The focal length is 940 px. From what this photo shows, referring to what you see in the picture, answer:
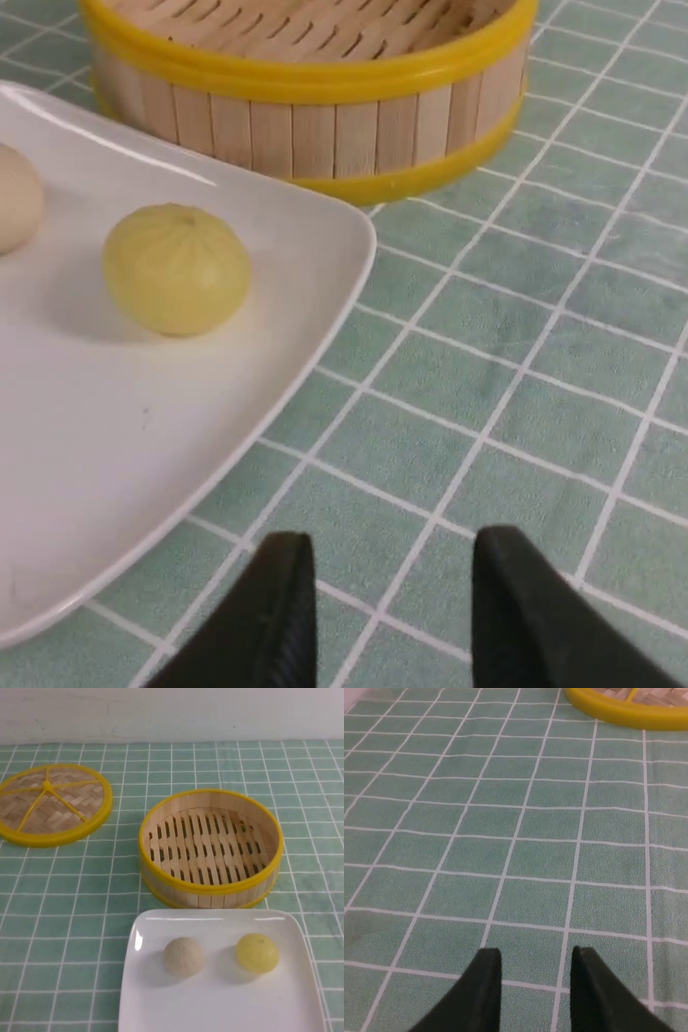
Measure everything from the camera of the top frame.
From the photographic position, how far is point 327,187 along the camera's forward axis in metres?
0.43

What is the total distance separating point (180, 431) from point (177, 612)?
0.07 metres

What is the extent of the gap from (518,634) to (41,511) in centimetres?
24.1

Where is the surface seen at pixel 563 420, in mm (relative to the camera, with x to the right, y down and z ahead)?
(79, 28, 341)

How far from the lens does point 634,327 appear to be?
380mm

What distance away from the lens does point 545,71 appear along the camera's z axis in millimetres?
535

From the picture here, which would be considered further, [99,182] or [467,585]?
[99,182]

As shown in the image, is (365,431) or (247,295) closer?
(365,431)

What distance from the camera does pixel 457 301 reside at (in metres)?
0.39

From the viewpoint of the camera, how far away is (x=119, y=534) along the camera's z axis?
0.29 metres

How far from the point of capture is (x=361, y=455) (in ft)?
1.07

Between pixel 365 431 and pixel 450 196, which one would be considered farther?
pixel 450 196

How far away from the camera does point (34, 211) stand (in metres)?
0.39

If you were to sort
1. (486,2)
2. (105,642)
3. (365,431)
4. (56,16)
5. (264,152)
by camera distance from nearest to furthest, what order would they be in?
(105,642) → (365,431) → (264,152) → (486,2) → (56,16)

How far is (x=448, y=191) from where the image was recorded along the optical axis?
0.45m

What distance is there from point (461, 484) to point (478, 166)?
0.652 feet

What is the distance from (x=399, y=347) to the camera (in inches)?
14.47

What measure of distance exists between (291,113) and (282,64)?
0.02 meters

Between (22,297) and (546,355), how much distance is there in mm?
206

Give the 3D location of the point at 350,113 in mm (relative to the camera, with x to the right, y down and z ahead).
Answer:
(3, -98, 405)

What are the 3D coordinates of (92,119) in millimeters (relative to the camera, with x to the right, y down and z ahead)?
(-115, -103, 437)

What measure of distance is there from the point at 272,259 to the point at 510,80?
15.4cm

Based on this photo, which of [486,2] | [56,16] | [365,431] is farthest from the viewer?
[56,16]
